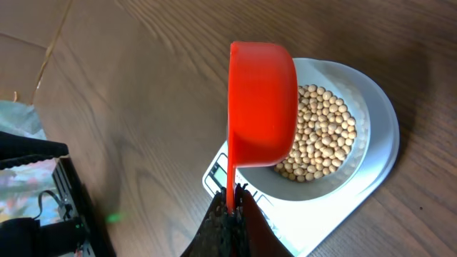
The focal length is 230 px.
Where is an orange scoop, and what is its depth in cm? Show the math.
Position in the image: (262, 76)
Endpoints: (229, 127), (295, 128)
Apparent size = sqrt((295 - 229)^2 + (128 - 127)^2) = 66 px
Actual size ≈ 2.8 cm
Distance from the camera = focal length * actual size / apparent size = 230 * 2.8 / 66 = 9.8 cm
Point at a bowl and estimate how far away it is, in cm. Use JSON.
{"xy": [327, 74], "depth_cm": 19.0}
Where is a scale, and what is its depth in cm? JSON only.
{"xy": [325, 210], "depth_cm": 22.5}
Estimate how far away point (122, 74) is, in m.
0.486
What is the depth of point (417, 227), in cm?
20.4
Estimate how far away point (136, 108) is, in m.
0.447
